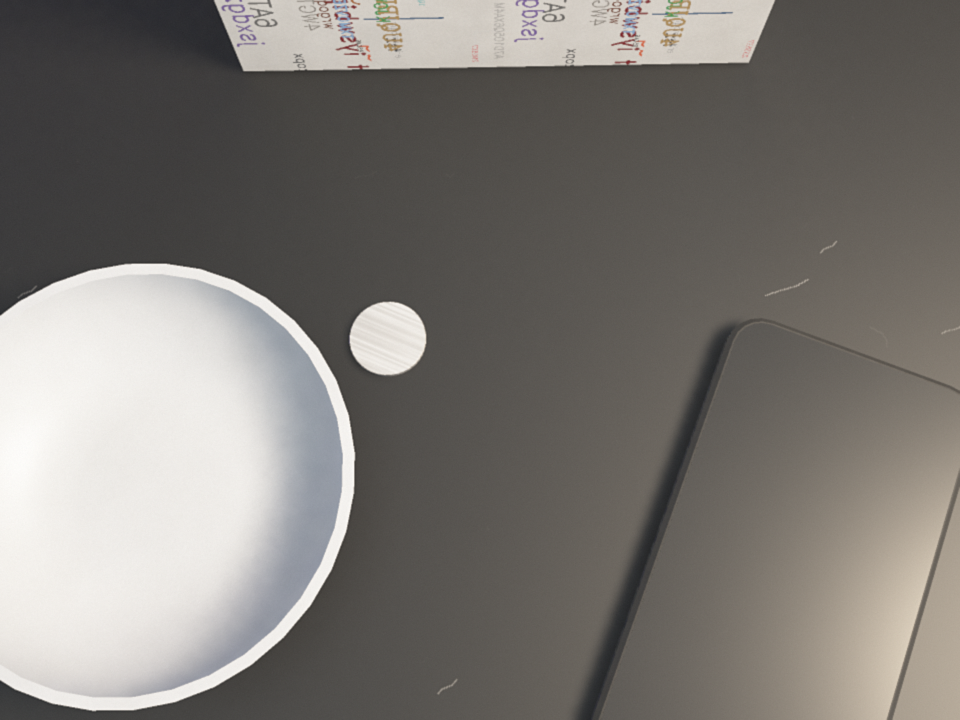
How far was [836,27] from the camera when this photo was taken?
1.184 feet

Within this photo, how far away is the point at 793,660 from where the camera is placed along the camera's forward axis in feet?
0.987

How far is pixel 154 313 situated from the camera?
320 millimetres

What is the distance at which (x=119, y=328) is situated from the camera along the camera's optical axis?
32.2 cm

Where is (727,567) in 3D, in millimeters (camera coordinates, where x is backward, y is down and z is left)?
(-308, 57, -68)

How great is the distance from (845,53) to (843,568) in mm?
164

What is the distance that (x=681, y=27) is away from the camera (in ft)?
1.105

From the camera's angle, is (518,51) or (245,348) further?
(518,51)

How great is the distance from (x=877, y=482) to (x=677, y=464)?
0.055m

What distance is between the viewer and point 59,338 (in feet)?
1.042

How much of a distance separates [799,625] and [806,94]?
16.5 centimetres

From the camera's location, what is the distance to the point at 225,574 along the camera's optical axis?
31.3cm

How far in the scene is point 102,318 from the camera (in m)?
0.319

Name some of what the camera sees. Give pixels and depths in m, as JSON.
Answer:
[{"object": "bowl", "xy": [160, 484], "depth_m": 0.320}]

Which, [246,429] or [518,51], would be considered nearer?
[246,429]

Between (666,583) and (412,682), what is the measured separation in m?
0.075

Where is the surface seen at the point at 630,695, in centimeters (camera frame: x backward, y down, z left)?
(-29.9, 8.9, -4.0)
